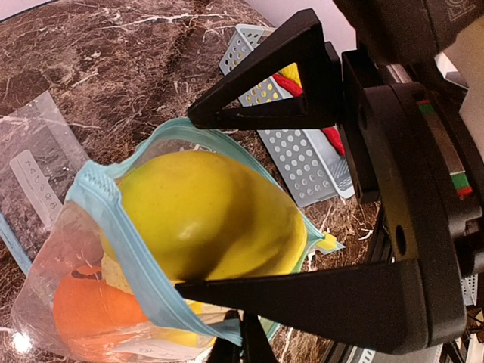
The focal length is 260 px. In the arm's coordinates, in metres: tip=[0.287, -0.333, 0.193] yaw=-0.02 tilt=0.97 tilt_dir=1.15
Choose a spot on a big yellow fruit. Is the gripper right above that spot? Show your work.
Big yellow fruit: pixel (219, 219)
Spot straight below the gripper: (241, 319)
Offset right in the image ≈ -0.016 m
Offset up in the image ≈ 0.036 m
Image right, in the arm's axes = (cos(yaw), sin(yaw)) = (cos(-0.02), sin(-0.02)) = (1.000, -0.020)
Image up, in the arm's axes = (-sin(yaw), cos(yaw)) = (0.020, 1.000)
Move = offset right × image right + offset up × image up = -0.016 × (1.000, -0.020) + 0.036 × (0.020, 1.000) = (-0.015, 0.036) m
Goal = tip + move = (0.287, -0.333) + (-0.015, 0.036) = (0.272, -0.297) m
Distance to move = √((-0.015)² + 0.036²) = 0.039 m
Lined up (within 0.02 m)? 0.039 ≥ 0.02, so no
